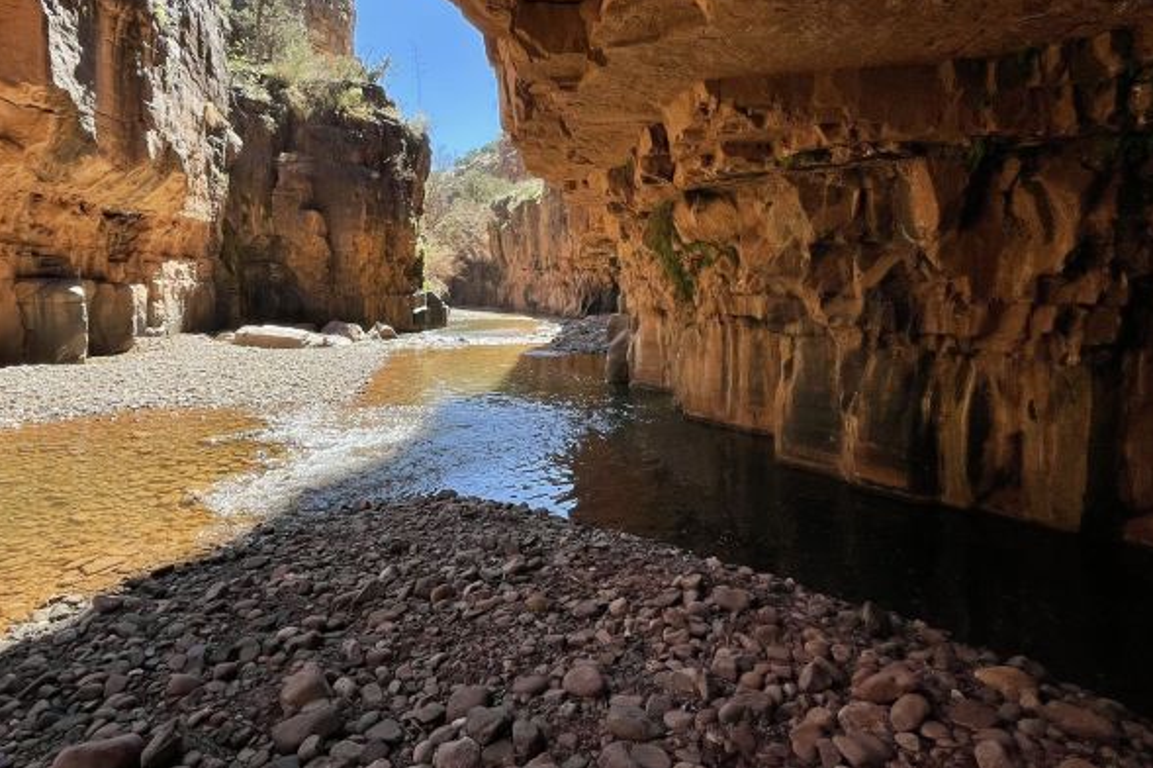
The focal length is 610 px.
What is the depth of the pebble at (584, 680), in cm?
298.0
